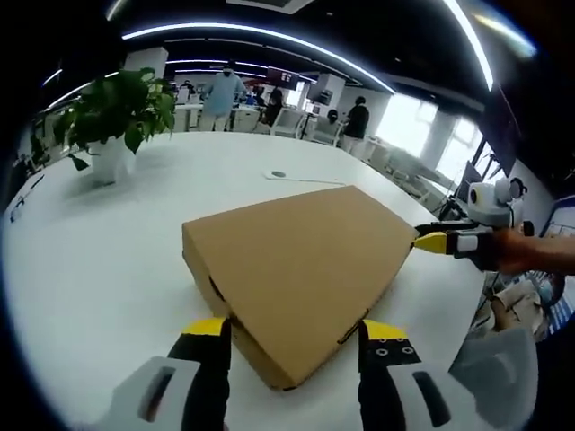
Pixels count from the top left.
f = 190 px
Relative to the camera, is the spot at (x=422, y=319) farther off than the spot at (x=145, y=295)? Yes
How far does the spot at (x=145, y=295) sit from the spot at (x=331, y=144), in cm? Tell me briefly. ~339.3 cm
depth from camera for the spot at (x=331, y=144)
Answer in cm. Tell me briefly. Close to 302.0 cm.
